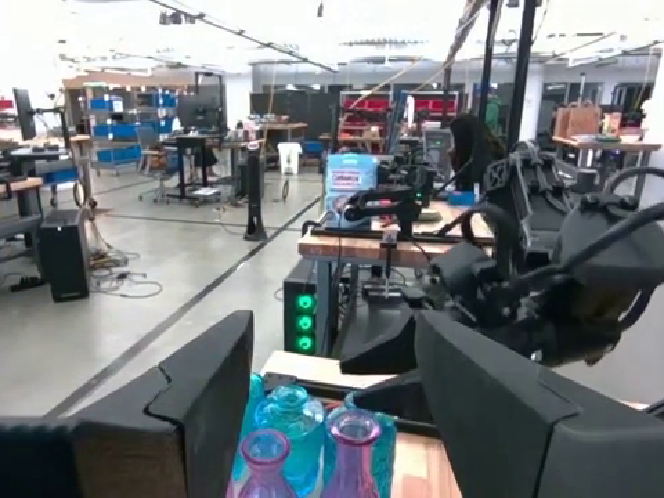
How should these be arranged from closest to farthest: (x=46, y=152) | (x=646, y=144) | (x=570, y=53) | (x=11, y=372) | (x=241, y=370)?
1. (x=241, y=370)
2. (x=11, y=372)
3. (x=46, y=152)
4. (x=646, y=144)
5. (x=570, y=53)

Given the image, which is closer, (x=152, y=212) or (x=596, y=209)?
(x=596, y=209)

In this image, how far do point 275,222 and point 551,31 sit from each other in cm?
395.8

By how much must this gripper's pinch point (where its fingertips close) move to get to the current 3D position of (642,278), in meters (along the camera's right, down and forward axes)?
(0.189, -0.002, 0.179)

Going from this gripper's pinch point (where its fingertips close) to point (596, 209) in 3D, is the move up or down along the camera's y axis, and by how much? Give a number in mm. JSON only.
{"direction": "up", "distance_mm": 48}

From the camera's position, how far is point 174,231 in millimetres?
4883

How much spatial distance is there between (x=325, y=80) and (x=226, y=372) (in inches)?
246.98

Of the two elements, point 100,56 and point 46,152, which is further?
point 100,56

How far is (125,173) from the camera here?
6.34 m

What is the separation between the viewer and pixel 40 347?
2.49 meters

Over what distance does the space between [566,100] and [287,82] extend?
361.6 cm

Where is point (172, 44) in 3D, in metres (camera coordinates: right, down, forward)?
(-2.057, -2.625, 5.627)

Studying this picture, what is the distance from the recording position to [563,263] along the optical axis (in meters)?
0.31

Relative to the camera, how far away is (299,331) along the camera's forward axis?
2367 mm

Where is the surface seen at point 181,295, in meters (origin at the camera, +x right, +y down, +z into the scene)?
(-1.127, 0.348, 3.288)

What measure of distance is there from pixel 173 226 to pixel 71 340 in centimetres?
259.5

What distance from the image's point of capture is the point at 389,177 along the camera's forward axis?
1.94 metres

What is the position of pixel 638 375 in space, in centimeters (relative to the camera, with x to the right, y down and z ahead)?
(170.6, 70.8, 259.9)

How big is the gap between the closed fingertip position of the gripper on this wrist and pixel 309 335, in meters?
2.27

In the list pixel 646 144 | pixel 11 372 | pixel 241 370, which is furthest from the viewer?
pixel 646 144

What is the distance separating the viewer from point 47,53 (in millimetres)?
5279

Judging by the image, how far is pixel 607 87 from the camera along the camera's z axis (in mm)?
5866

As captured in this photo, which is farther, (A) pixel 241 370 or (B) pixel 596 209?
(B) pixel 596 209

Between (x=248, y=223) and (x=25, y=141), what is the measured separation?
2.25m

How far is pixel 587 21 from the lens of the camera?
5.42 m

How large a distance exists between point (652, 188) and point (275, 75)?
469.6 cm

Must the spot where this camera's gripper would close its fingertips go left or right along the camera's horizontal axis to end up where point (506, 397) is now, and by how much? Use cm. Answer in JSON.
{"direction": "right", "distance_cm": 2.5}
